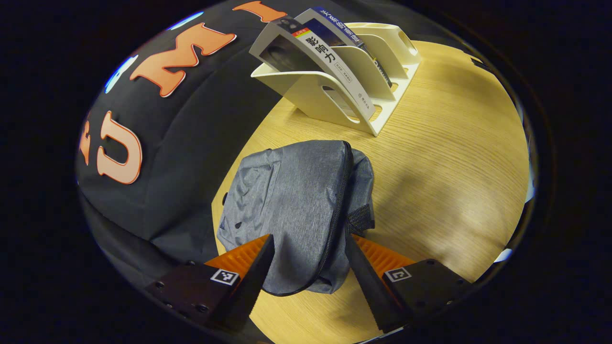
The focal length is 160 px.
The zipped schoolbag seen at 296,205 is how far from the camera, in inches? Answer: Close to 8.0 in.
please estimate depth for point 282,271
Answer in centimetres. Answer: Depth: 16.2 cm.
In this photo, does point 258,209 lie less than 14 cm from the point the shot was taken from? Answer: nope
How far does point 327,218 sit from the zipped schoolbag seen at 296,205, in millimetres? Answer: approx 56 mm
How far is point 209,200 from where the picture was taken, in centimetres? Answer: About 62.3 cm.
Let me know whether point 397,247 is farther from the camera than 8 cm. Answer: yep
